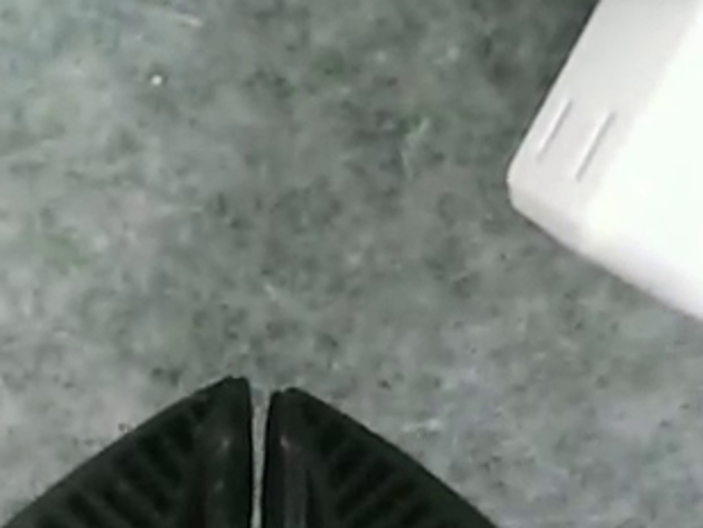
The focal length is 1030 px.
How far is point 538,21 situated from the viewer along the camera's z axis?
11.2cm

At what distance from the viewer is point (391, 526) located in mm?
102

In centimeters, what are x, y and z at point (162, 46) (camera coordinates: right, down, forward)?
(-2.1, -2.4, 11.1)

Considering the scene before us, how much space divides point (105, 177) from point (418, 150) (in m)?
0.036

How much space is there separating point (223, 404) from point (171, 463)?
1.0 centimetres

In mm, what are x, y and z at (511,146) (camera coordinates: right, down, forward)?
(18, -13, 117)

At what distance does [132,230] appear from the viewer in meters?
0.118

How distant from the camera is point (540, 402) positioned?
0.129 metres

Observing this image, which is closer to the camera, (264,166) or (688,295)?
(688,295)

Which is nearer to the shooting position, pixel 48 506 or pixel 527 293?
pixel 48 506

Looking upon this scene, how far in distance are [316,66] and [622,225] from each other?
41mm

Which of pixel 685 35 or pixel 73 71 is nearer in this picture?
pixel 685 35

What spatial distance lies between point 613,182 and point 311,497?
0.046 metres

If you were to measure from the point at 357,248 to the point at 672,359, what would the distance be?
41 millimetres

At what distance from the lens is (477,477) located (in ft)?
0.434

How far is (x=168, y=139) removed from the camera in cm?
11.5

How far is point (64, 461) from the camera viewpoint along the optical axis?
0.127 m

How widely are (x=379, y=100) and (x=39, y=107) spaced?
38mm

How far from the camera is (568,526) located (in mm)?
136

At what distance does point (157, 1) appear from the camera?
11.0cm

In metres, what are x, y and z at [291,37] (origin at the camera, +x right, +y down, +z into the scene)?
(-0.007, -0.025, 0.112)
